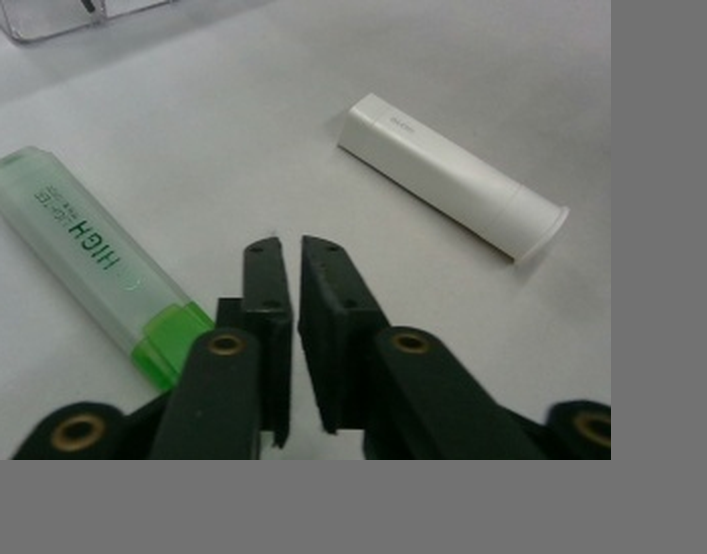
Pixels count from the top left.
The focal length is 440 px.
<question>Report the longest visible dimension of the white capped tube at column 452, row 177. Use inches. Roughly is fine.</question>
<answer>Somewhere around 3 in.</answer>
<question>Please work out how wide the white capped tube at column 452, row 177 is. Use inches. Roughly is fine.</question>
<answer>Somewhere near 1 in.</answer>
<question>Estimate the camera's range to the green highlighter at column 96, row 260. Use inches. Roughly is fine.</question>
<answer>5 in, roughly.</answer>
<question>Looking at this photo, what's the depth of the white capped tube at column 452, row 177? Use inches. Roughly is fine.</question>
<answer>The camera is 7 in from the white capped tube at column 452, row 177.</answer>
